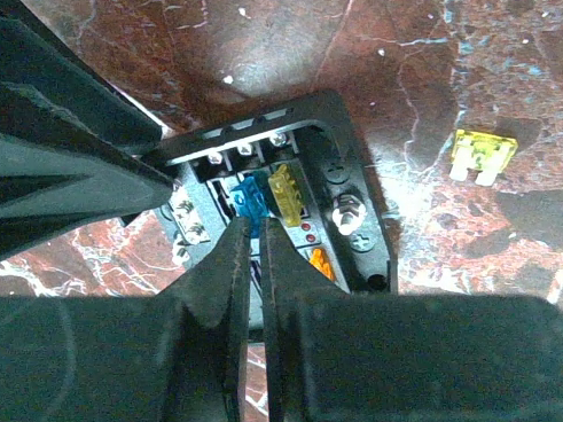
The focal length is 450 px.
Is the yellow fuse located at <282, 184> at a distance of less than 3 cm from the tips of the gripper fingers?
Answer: Yes.
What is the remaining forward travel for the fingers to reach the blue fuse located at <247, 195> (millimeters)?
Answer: Estimated 9 mm.
